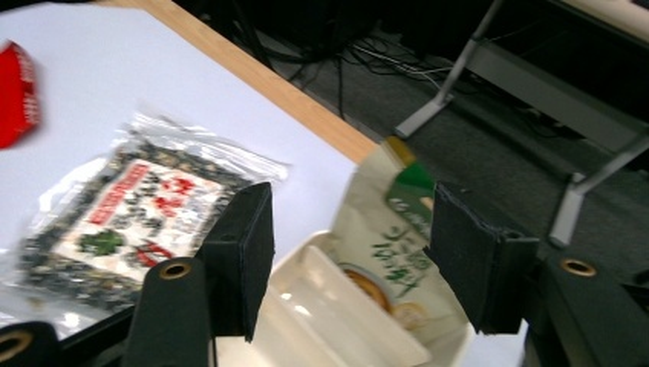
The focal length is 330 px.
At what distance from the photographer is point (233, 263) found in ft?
0.225

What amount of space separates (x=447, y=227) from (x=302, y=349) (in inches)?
8.83

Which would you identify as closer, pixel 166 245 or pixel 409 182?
pixel 409 182

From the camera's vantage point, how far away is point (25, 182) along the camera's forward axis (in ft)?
1.071

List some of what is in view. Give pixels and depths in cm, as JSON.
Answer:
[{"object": "white tray", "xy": [337, 314], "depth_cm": 31.0}, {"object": "beige packet", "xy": [383, 246], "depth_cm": 26.4}]

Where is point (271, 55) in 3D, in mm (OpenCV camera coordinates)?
(-265, -646, 1680)

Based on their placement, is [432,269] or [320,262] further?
[320,262]

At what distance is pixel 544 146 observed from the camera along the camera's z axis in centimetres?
172.6

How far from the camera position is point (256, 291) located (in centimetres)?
7.9

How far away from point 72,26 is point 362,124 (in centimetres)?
118.2

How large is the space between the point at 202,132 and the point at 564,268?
40.5 centimetres

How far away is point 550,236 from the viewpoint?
132.5 cm

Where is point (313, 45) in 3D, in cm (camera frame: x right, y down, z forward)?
(-5.5, -69.5, 166.7)

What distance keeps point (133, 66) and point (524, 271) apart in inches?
20.88

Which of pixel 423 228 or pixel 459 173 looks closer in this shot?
pixel 423 228

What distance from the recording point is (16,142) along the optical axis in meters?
0.351

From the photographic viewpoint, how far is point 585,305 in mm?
53

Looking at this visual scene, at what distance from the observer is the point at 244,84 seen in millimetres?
485
